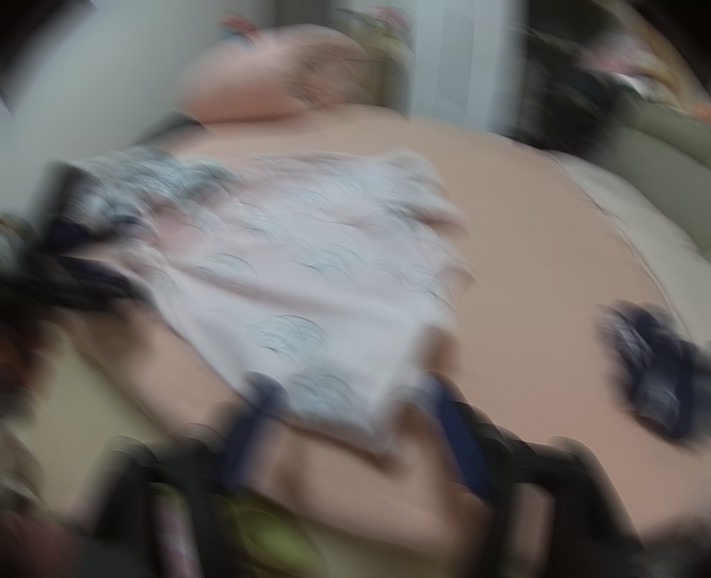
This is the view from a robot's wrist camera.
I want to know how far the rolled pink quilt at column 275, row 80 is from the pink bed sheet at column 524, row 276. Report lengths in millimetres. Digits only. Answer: 926
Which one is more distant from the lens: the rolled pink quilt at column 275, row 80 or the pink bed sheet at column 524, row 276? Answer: rolled pink quilt
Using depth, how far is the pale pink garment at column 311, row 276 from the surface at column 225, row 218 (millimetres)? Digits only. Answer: 158
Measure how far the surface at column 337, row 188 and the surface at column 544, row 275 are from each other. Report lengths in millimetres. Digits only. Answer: 291
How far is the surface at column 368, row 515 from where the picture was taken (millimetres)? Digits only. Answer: 113
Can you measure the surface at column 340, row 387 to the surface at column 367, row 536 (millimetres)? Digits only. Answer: 86
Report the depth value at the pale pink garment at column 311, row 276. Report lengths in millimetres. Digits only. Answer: 217
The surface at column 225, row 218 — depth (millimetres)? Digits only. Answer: 286
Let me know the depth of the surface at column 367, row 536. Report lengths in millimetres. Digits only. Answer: 108
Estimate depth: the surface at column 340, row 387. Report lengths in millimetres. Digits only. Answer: 133
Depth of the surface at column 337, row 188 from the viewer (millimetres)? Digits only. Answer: 354
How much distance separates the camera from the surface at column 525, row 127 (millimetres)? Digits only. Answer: 1364
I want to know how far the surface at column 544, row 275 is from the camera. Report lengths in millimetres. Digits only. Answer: 258
